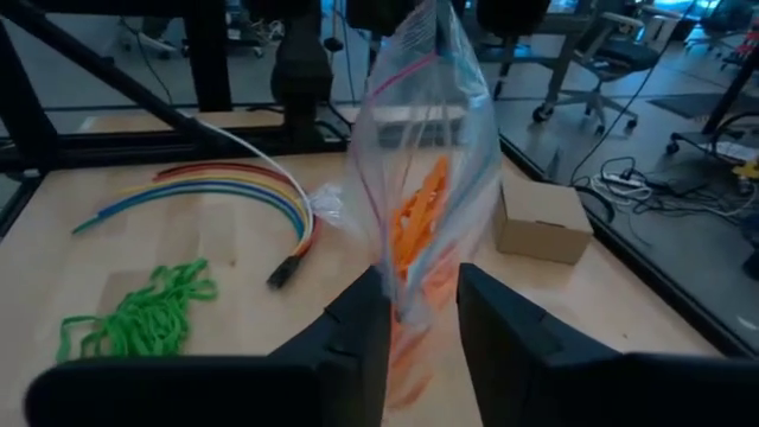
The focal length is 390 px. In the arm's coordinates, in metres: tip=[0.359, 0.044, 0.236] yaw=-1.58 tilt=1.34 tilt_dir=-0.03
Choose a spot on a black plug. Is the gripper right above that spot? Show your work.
Black plug: at (278, 279)
Spot straight below the gripper: below the image
Error right in the image ≈ -0.108 m
Error up in the image ≈ 0.221 m
Image right, in the arm's axes = (cos(yaw), sin(yaw)) = (cos(-1.58), sin(-1.58)) = (-0.009, -1.000)
Image up, in the arm's axes = (-sin(yaw), cos(yaw)) = (1.000, -0.009)
Move = error right × image right + error up × image up = -0.108 × (-0.009, -1.000) + 0.221 × (1.000, -0.009) = (0.222, 0.106) m
Target = tip + move = (0.359, 0.044) + (0.222, 0.106) = (0.581, 0.150) m
Length of the move = √(0.222² + 0.106²) = 0.246 m
Lined up (within 0.02 m)? 0.246 ≥ 0.02, so no
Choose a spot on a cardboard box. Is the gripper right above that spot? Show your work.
Cardboard box: at (543, 230)
Spot straight below the gripper: below the image
Error right in the image ≈ 0.197 m
Error up in the image ≈ 0.296 m
Image right, in the arm's axes = (cos(yaw), sin(yaw)) = (cos(-1.58), sin(-1.58)) = (-0.009, -1.000)
Image up, in the arm's axes = (-sin(yaw), cos(yaw)) = (1.000, -0.009)
Move = error right × image right + error up × image up = 0.197 × (-0.009, -1.000) + 0.296 × (1.000, -0.009) = (0.294, -0.200) m
Target = tip + move = (0.359, 0.044) + (0.294, -0.200) = (0.653, -0.156) m
Length of the move = √(0.294² + (-0.200)²) = 0.356 m
Lined up (within 0.02 m)? 0.356 ≥ 0.02, so no
